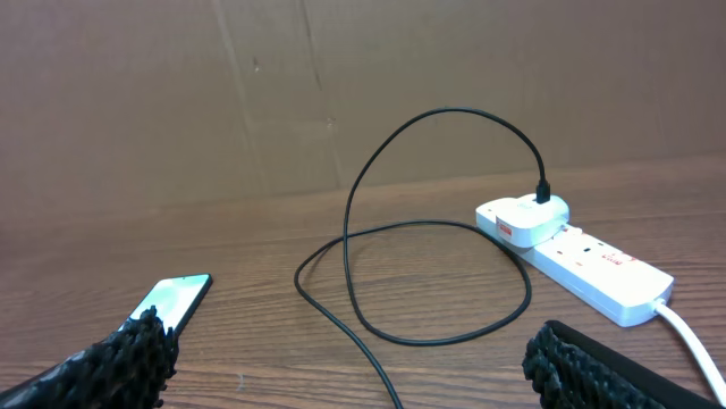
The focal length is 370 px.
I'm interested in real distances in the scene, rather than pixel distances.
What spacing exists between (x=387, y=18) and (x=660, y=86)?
15.45 inches

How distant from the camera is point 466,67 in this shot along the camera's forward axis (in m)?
0.54

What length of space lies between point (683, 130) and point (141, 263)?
2.663 ft

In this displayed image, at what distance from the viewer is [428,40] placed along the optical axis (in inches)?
20.92

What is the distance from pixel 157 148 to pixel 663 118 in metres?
0.83

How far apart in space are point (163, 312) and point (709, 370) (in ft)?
1.56

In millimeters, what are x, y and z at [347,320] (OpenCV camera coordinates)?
(-12, 115, 359)

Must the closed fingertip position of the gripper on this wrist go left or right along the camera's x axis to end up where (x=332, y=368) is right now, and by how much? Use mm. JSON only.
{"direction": "left", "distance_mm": 23}

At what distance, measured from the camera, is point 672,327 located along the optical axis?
28.5 centimetres

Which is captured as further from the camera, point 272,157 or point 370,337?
point 272,157

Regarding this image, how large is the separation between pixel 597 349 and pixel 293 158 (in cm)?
60.6

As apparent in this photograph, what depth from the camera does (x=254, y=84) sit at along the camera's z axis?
0.60 m

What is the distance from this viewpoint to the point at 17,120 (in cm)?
71.0

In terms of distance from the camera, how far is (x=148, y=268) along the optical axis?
0.52 metres

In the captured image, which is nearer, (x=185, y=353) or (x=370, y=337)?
(x=370, y=337)

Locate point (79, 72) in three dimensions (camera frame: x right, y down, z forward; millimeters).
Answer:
(-494, -230, 643)

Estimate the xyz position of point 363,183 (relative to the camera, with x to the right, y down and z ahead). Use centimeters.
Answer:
(0.7, -3.3, 64.3)

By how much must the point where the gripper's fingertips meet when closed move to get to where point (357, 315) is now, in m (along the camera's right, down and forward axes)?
(-0.002, 0.075, 0.264)

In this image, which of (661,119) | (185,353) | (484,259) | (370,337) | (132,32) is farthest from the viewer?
(132,32)

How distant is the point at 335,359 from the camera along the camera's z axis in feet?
1.05

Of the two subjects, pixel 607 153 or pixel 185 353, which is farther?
pixel 607 153

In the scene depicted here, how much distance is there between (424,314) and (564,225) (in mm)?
174

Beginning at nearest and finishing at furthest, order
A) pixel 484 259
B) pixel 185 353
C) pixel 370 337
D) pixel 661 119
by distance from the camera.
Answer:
pixel 370 337, pixel 185 353, pixel 484 259, pixel 661 119

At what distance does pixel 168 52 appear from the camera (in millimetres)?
604

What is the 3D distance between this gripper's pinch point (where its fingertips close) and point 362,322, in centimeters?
26.8

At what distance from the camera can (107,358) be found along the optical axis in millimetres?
70

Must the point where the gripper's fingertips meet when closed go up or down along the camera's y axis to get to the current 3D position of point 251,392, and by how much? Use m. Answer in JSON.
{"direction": "down", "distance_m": 0.123}
